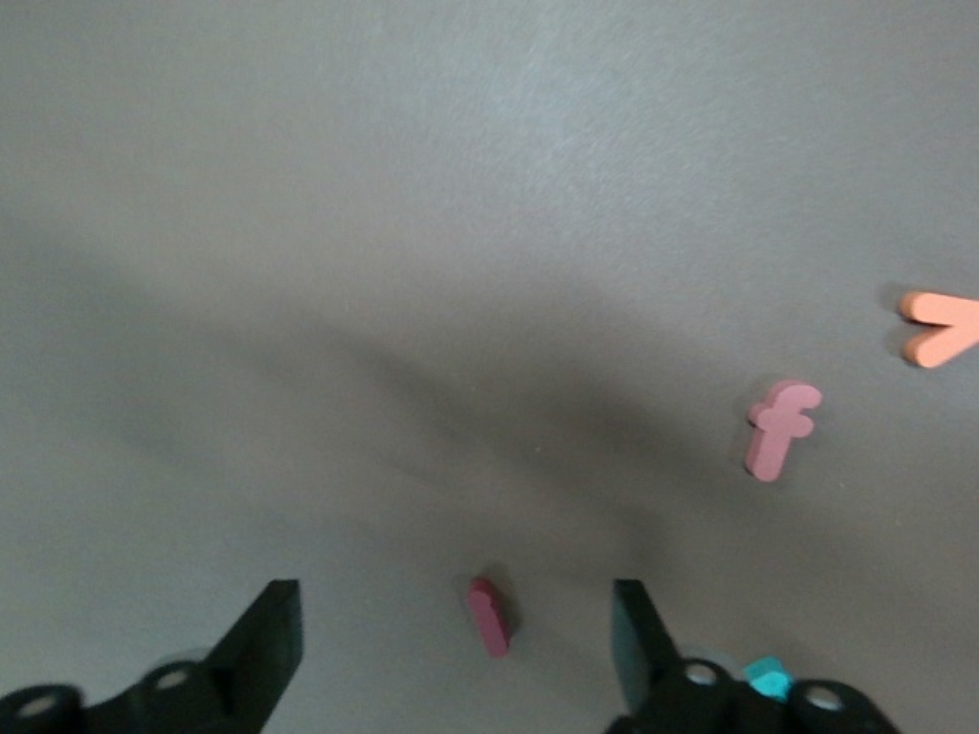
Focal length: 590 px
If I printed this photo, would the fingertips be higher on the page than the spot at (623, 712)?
Yes.

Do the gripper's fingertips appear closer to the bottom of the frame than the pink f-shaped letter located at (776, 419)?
Yes.

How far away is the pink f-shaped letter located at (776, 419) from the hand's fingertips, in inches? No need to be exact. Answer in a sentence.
The pink f-shaped letter located at (776, 419) sits 4 in from the gripper's fingertips.

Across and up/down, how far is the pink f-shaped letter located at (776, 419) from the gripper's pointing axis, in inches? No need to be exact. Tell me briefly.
Move the gripper 4 in right and 2 in up.

